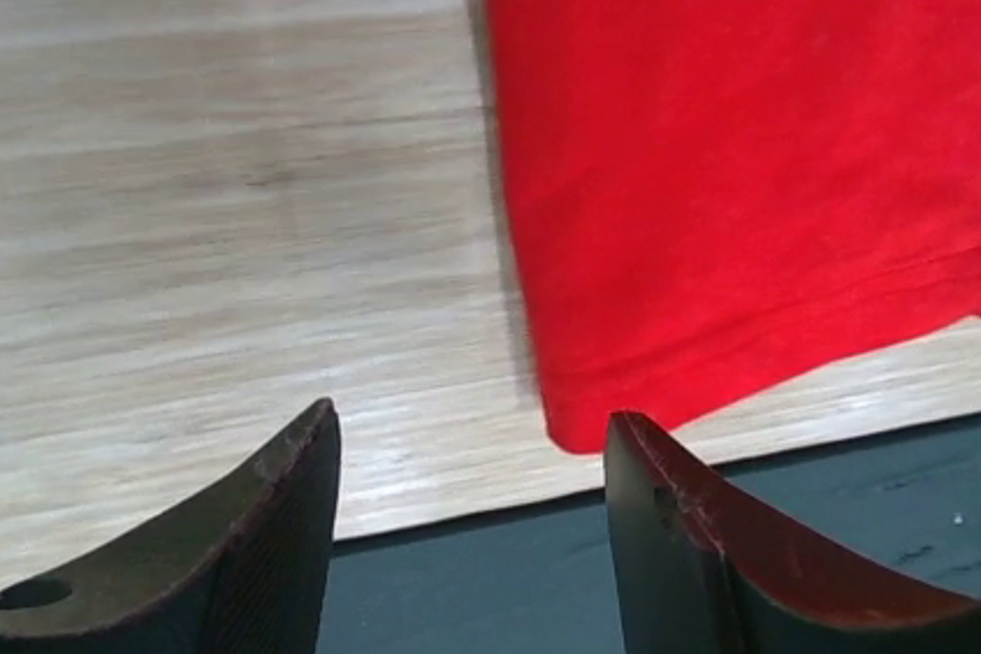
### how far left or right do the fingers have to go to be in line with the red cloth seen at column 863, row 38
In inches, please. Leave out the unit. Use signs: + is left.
-2.9

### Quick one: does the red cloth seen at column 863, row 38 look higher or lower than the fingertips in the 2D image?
higher

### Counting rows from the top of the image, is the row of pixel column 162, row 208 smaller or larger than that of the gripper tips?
smaller

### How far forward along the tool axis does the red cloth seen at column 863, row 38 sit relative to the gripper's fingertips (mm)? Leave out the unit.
67

